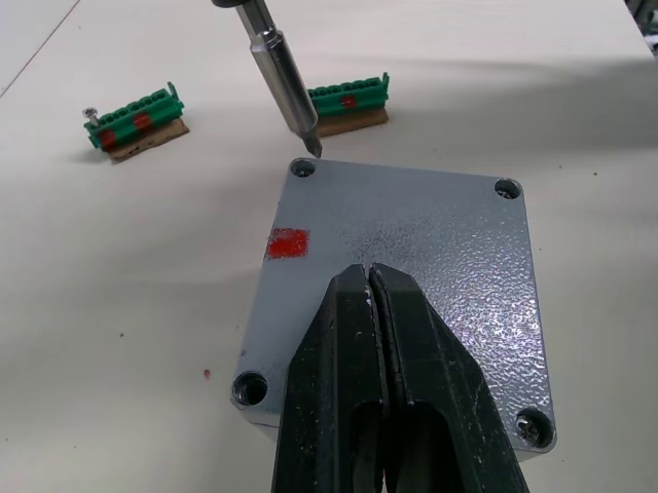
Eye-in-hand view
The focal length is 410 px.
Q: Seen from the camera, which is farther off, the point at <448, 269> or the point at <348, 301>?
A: the point at <448, 269>
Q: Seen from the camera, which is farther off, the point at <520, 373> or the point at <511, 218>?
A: the point at <511, 218>
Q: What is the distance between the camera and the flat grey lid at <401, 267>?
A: 0.101 metres
